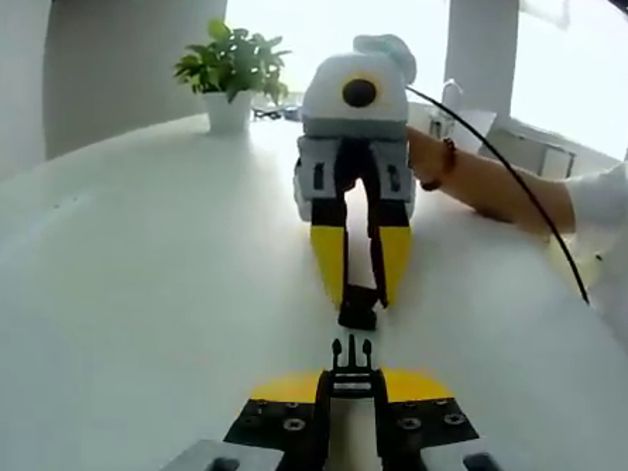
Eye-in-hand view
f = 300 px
Please compare the surface at (405, 356) and the surface at (240, 129) and say which is nearer to the camera.
Should be the surface at (405, 356).
depth of the surface at (563, 301)
I need it in cm.
About 17.7 centimetres.
For this photo, is the surface at (192, 264) or the surface at (507, 399) closer to the camera?
The surface at (507, 399).
Please compute the straight-line distance between the surface at (432, 317) and the surface at (240, 129). I need it in cm.
I'd say 79.4 centimetres.
Is the surface at (432, 317) or is the surface at (352, 347) the farther one from the camera?
Farther: the surface at (432, 317)
